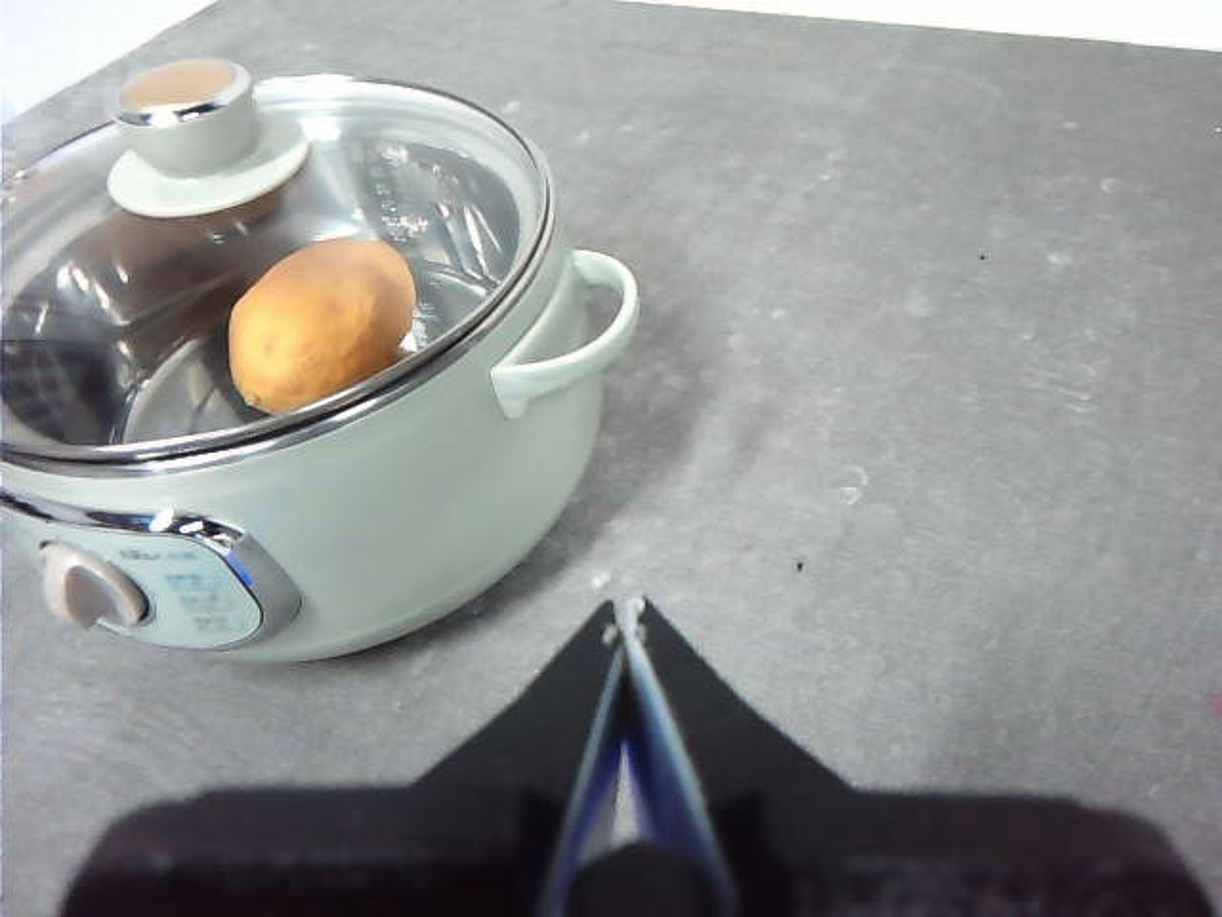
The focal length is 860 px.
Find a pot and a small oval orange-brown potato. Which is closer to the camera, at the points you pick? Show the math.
Pot: at (193, 520), depth ≈ 26.9 cm
Small oval orange-brown potato: at (325, 319), depth ≈ 36.0 cm
Compare the depths: 26.9 < 36.0
Closer: pot
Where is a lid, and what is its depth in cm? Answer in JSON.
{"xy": [222, 161], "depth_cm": 29.3}
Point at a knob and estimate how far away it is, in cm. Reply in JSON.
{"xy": [86, 591], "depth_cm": 28.6}
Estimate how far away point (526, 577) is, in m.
0.381
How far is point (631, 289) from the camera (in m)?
0.311
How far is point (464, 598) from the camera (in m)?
0.346
